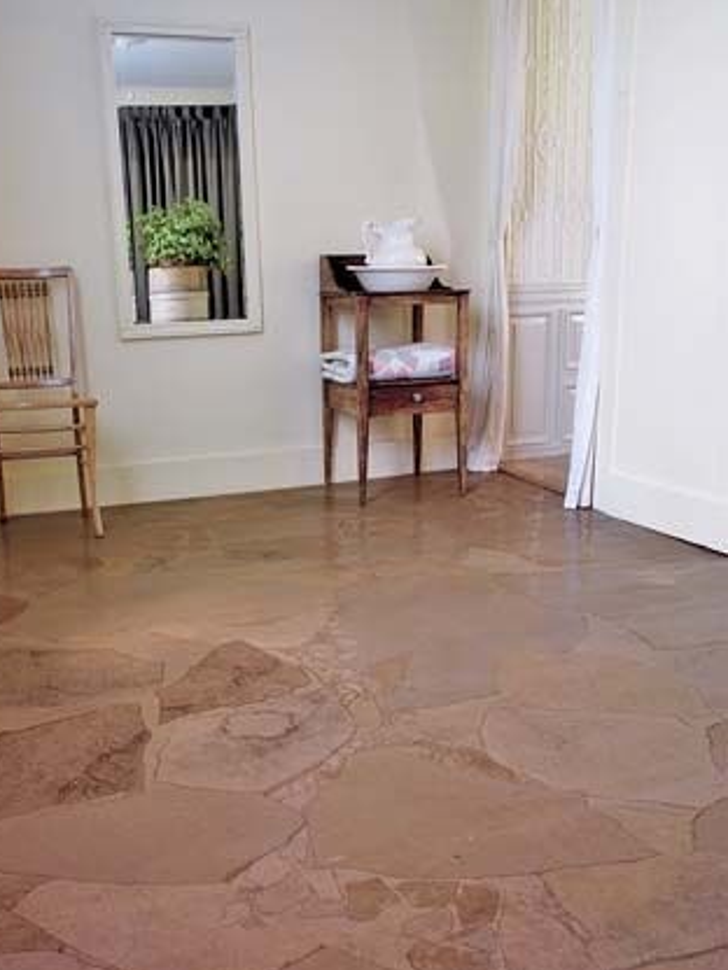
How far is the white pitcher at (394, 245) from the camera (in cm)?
423.8
